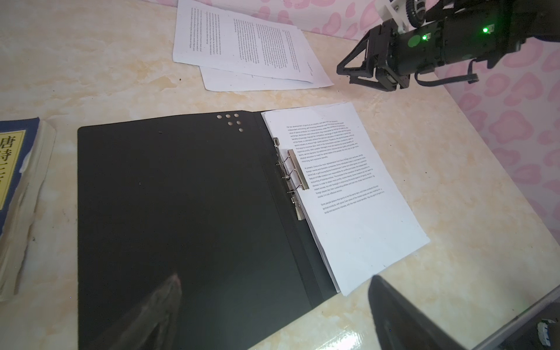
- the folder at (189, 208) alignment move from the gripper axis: Left 10.7 centimeters and down 6.5 centimeters.
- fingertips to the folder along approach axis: 15.2 centimeters.
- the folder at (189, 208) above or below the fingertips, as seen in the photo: Above.
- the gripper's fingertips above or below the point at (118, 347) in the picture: Above.
